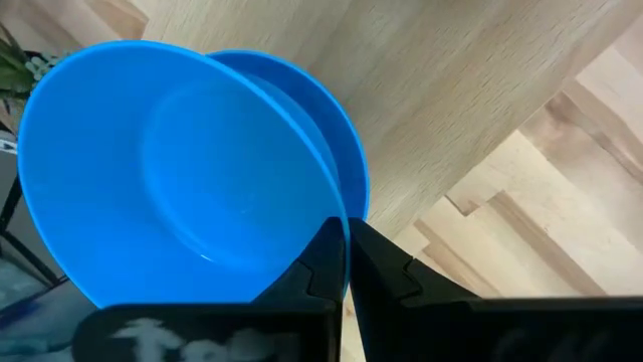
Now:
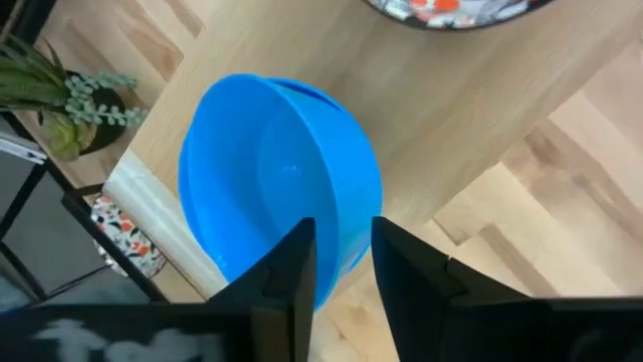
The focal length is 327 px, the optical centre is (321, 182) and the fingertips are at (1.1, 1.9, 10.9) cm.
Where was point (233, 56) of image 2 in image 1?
[203, 21]
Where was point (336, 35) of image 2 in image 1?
out of view
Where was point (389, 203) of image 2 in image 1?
[393, 185]
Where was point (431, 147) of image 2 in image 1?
[439, 118]
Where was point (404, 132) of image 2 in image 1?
[407, 102]
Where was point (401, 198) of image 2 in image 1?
[406, 179]
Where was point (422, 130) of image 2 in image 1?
[428, 99]
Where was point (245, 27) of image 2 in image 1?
out of view
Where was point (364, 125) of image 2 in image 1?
[359, 98]
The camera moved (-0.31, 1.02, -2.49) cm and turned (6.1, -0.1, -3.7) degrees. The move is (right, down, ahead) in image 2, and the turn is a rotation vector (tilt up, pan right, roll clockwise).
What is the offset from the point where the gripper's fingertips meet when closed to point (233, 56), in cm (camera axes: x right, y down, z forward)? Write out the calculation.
Same point in image 1: (203, 21)
Lens distortion: small
Without the rotation = (203, 21) rotated by (-6.1, 0.1, 3.7) degrees = (218, 56)
Parallax in x = 218 − 233 = -15 px
Pixels from centre = 218 − 321 = -103 px
Depth = (focal length × move right − pixels from centre × move ahead) / parallax = (327 × (-0.31) − (-103) × (-2.49)) / (-15) = (-101.37 − 256.47) / (-15) = -357.84 / (-15) = 23.9 cm
Right of the camera = (x − centre x) × depth / focal length = (233 − 321) × 23.9 / 327 = -6.4 cm
Down from the camera = (y − centre y) × depth / focal length = (56 − 182) × 23.9 / 327 = -9.2 cm
Offset = (right, down, depth) − fingertips = (-6.4, -9.2, 23.9) − (1.1, 1.9, 10.9) = (-7.5, -11.1, 13.0) cm
Between the fingers? no
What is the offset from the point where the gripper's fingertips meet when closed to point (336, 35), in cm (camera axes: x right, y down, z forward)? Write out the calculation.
Same point in image 1: out of view, so can't triangulate
Estimated depth ≈ 20.7 cm
Right of the camera = (x − centre x) × depth / focal length = (336 − 321) × 20.7 / 327 = 0.9 cm
Down from the camera = (y − centre y) × depth / focal length = (35 − 182) × 20.7 / 327 = -9.3 cm
Offset = (right, down, depth) − fingertips = (0.9, -9.3, 20.7) − (1.1, 1.9, 10.9) = (-0.2, -11.2, 9.8) cm
Between the fingers? no
